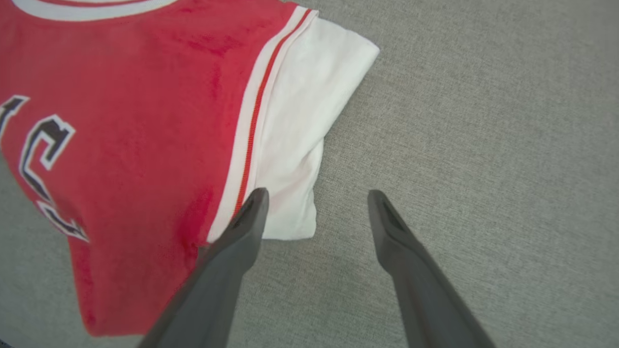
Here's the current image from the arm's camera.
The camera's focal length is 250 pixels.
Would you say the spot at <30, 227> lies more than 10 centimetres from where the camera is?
yes
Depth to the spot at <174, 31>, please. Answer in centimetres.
About 14.2 centimetres from the camera.
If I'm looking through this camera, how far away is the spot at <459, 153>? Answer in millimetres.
Roughly 164 millimetres.
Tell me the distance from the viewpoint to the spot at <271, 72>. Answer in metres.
Maybe 0.147 metres.
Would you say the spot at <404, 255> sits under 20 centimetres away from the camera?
yes
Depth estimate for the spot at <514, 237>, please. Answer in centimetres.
I'd estimate 15.7 centimetres.
